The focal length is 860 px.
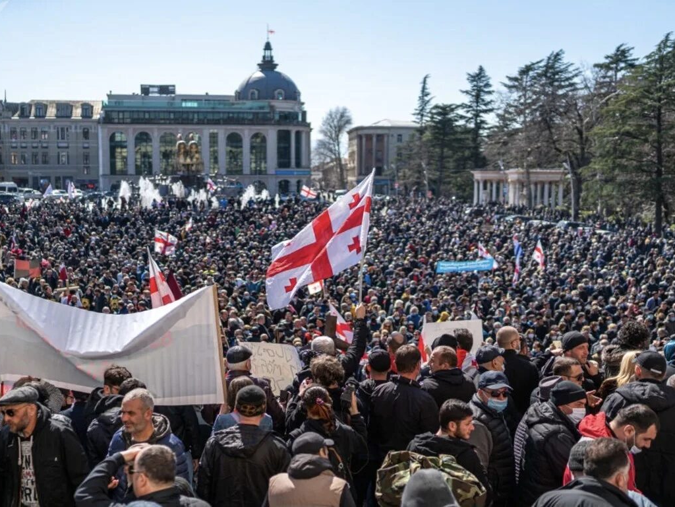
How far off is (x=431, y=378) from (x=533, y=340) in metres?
7.42

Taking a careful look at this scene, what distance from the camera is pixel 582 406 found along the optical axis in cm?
486

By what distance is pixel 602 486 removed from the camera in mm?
3599

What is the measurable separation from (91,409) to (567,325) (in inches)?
419

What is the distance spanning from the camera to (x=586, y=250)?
89.6 ft

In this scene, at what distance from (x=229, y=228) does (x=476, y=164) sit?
150 feet

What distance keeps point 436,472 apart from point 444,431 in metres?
1.34

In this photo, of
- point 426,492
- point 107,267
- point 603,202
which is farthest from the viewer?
point 603,202

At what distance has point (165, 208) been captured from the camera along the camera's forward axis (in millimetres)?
37293

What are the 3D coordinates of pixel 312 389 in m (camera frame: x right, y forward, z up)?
(-0.14, 4.81, -0.76)

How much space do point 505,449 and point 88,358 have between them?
2754 millimetres

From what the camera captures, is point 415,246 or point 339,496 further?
point 415,246

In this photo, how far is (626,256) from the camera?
25.1 metres

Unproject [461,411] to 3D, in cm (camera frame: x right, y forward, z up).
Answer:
(64, 451, -82)

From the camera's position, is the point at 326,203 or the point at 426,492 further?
the point at 326,203

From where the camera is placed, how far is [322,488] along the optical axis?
382cm

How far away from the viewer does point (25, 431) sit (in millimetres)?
4527

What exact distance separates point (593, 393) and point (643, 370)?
769 millimetres

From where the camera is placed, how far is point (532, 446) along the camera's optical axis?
15.7 ft

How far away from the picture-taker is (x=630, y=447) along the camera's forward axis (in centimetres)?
449

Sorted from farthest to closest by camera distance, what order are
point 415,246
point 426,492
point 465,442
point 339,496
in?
point 415,246, point 465,442, point 339,496, point 426,492

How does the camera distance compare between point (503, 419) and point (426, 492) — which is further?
point (503, 419)

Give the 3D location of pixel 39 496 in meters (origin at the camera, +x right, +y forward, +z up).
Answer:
(-1.58, 4.56, -1.28)
